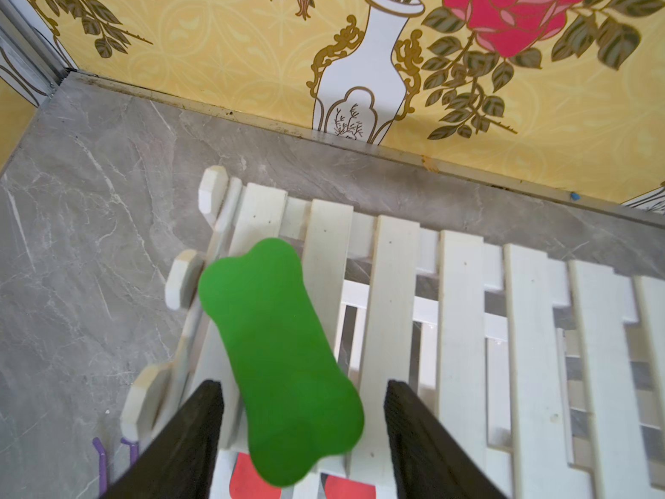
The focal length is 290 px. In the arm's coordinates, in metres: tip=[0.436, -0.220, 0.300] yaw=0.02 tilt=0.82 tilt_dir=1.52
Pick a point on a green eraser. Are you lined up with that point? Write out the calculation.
Green eraser: pixel (268, 341)
Going straight down, the gripper lands at: (299, 396)
Gap right in the picture ≈ -0.011 m
Gap up in the picture ≈ 0.016 m
Picture right, in the arm's axes = (cos(yaw), sin(yaw)) = (cos(0.02), sin(0.02)) = (1.000, 0.020)
Picture up, in the arm's axes = (-sin(yaw), cos(yaw)) = (-0.020, 1.000)
Move = gap right × picture right + gap up × picture up = -0.011 × (1.000, 0.020) + 0.016 × (-0.020, 1.000) = (-0.011, 0.016) m
New position = tip + move = (0.436, -0.220) + (-0.011, 0.016) = (0.425, -0.204) m
Length of the move = √((-0.011)² + 0.016²) = 0.019 m
Lined up (within 0.02 m)? 0.019 < 0.02, so yes
